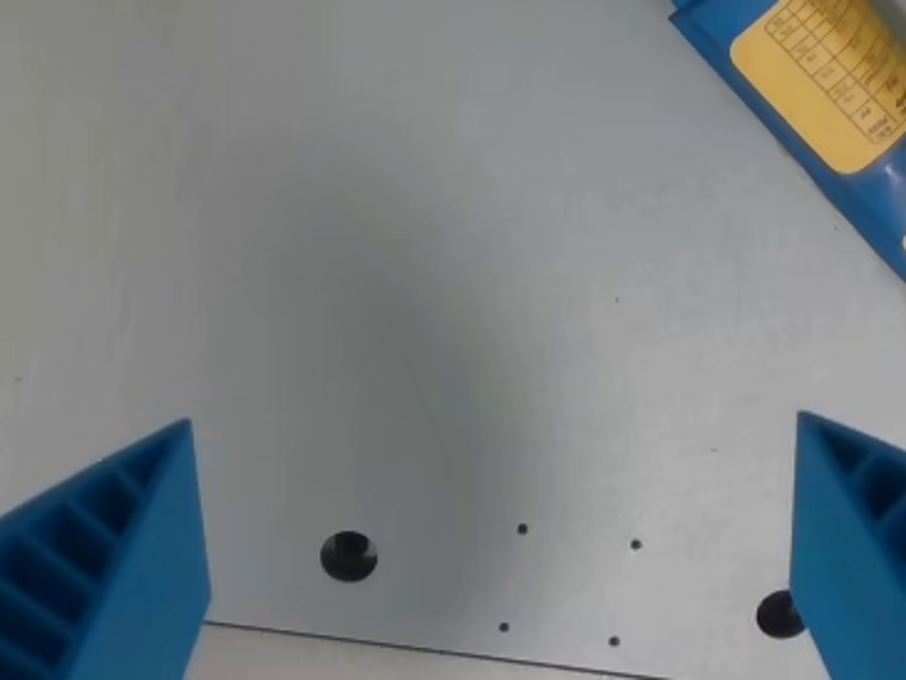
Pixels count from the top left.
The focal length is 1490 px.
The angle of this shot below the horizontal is 69 deg.
